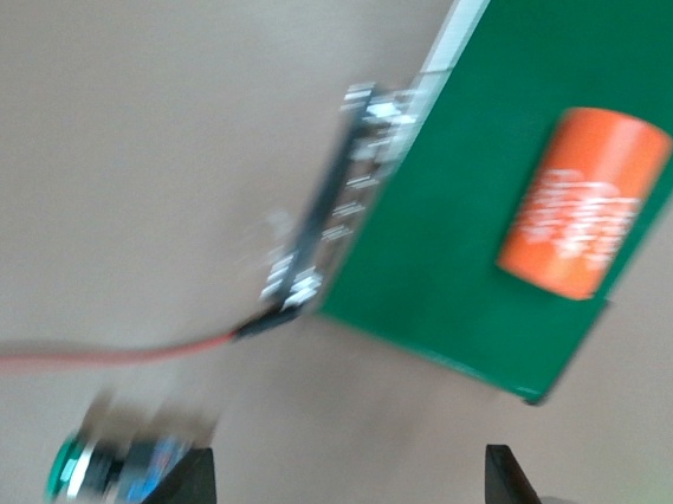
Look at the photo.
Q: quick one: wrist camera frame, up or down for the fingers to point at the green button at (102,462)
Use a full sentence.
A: Seen from the hand camera, aiming at the green button at (102,462) calls for a shift down.
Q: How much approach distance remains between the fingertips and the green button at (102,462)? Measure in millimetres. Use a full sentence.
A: The green button at (102,462) lies ahead of the gripper tips, along the gripper axis, by 122 mm.
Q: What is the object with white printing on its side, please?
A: An orange cylinder
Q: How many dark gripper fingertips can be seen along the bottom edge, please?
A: Two
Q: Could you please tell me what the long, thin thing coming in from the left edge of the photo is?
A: A red wire or cable
